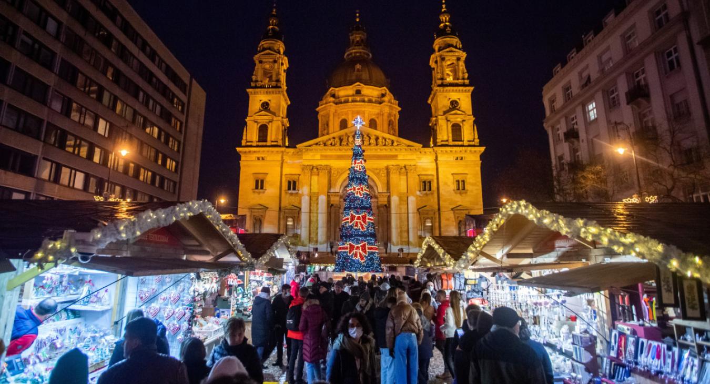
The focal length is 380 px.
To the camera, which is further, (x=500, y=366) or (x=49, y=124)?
(x=49, y=124)

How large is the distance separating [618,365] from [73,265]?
777cm

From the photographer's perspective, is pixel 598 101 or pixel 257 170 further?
pixel 257 170

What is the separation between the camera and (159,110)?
3784 centimetres

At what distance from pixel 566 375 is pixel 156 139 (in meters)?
39.4

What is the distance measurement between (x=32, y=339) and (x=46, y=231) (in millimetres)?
2001

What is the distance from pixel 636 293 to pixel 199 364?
7911mm

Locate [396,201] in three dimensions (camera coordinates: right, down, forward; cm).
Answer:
(470, 105, 4322)

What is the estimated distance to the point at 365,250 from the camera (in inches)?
821

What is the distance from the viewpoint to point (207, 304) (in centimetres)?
1004

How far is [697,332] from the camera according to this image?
5266 millimetres

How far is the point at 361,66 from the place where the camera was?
54.6 m

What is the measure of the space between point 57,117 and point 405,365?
29197 millimetres

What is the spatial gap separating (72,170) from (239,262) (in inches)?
994

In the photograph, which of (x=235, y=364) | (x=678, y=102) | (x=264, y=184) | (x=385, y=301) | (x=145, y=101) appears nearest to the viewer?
(x=235, y=364)

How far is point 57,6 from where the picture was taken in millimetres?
25188

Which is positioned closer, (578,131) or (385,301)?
(385,301)

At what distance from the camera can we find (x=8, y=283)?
14.2 ft

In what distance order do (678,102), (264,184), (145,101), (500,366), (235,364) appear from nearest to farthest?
(235,364), (500,366), (678,102), (145,101), (264,184)

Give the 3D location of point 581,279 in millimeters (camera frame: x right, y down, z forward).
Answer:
(3315, 1279, 5547)

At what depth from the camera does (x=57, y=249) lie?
3.95 metres

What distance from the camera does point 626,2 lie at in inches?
1046

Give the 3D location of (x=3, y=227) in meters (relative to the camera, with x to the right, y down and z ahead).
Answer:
(-4.06, 0.41, 4.39)
